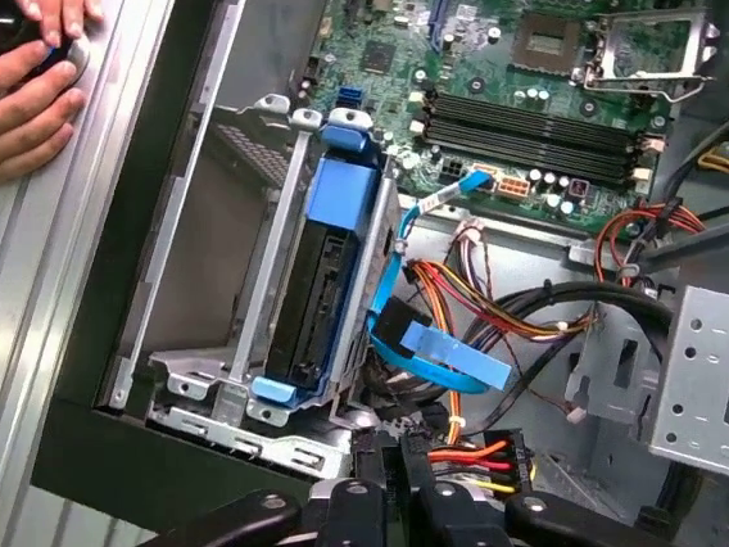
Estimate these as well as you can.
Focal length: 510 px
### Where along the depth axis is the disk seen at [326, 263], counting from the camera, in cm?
21.0 cm

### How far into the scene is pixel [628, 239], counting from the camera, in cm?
32.9 cm

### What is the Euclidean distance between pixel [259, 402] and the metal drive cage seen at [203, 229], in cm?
11.9 cm

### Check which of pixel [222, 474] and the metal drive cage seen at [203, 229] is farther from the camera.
the metal drive cage seen at [203, 229]

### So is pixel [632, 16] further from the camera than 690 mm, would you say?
no

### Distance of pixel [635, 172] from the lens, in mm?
313 mm

